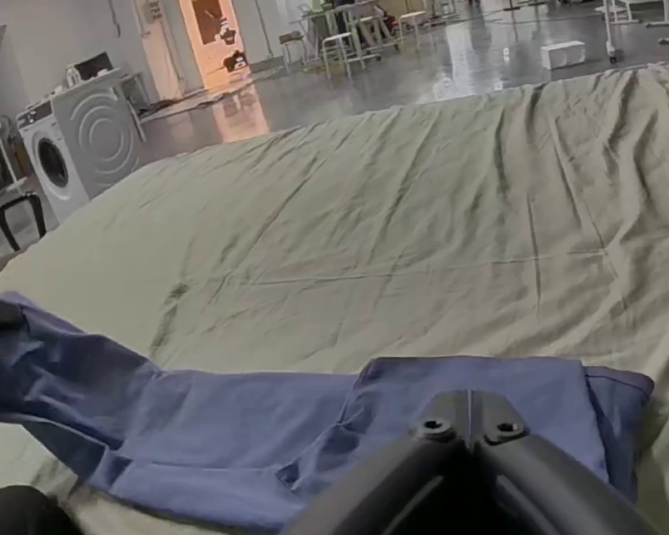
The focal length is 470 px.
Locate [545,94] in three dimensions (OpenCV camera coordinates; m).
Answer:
(0.470, -0.394, 0.945)

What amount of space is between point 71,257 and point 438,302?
885mm

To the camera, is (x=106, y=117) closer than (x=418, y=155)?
No

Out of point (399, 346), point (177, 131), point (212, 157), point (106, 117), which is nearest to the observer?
point (399, 346)

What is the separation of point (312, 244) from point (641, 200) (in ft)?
1.470

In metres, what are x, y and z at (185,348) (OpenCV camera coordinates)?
(-0.181, 0.098, 0.559)

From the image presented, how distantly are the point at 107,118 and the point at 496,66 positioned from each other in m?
3.128

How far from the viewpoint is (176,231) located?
90.1cm

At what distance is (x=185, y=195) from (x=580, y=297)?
92.8 cm

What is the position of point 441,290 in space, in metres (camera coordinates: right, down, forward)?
(0.112, 0.026, 0.492)

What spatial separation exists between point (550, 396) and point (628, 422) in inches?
2.34

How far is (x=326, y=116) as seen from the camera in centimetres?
386.7

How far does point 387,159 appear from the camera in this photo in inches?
34.63

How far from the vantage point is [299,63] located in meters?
6.750

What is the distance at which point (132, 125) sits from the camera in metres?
2.978

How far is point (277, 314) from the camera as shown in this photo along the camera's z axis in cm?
55.6

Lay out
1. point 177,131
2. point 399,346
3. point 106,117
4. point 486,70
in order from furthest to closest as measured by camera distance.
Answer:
1. point 177,131
2. point 486,70
3. point 106,117
4. point 399,346

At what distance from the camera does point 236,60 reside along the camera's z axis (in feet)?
24.359

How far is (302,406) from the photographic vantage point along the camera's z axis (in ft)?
1.340

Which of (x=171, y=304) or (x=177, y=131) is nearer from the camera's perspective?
(x=171, y=304)

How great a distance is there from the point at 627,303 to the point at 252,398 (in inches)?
14.13

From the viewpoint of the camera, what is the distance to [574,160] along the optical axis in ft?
2.064
